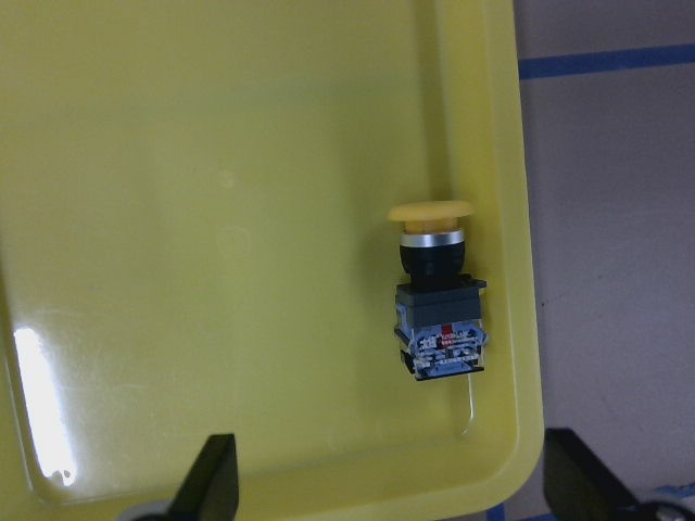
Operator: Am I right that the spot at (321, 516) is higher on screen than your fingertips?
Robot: no
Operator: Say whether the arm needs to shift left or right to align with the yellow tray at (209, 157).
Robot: left
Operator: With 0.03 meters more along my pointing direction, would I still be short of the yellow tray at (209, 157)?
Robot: yes
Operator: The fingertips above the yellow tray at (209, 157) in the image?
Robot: no
